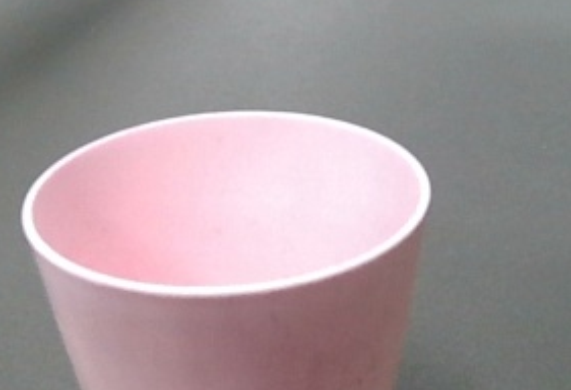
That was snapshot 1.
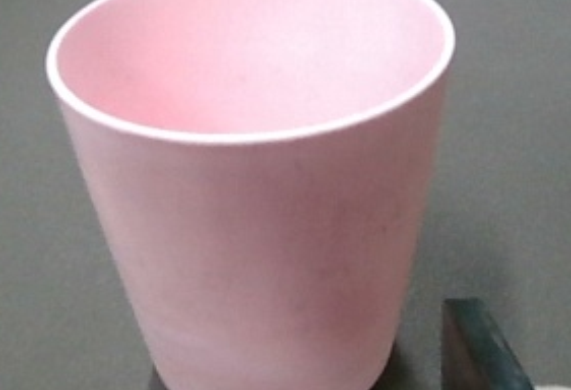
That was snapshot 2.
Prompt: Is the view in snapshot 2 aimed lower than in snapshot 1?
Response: yes

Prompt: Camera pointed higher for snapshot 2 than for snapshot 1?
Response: no

